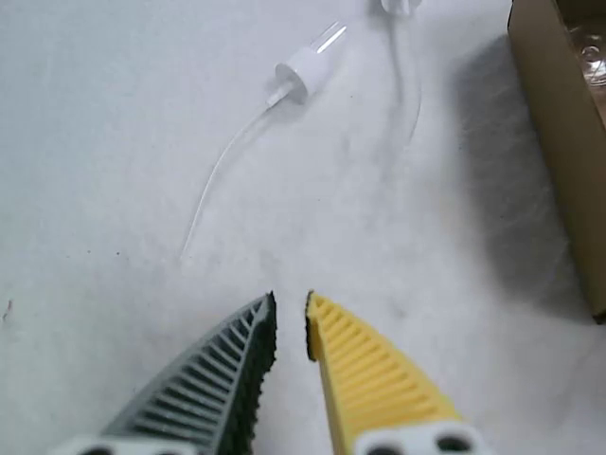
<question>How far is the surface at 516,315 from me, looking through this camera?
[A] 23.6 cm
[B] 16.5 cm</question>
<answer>[B] 16.5 cm</answer>
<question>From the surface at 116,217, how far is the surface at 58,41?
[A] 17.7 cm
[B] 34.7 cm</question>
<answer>[A] 17.7 cm</answer>
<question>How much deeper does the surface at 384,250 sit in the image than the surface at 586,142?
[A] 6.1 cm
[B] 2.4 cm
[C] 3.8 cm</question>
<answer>[C] 3.8 cm</answer>
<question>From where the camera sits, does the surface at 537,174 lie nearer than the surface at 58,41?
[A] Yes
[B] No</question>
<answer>[A] Yes</answer>
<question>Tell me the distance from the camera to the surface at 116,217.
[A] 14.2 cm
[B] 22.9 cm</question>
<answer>[B] 22.9 cm</answer>
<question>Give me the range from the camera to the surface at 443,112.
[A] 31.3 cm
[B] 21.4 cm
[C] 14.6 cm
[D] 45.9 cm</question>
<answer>[B] 21.4 cm</answer>
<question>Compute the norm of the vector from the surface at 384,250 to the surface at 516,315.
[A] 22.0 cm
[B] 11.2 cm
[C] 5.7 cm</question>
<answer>[C] 5.7 cm</answer>
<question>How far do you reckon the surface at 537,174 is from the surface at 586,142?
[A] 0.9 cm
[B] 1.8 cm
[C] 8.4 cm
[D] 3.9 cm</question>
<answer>[D] 3.9 cm</answer>
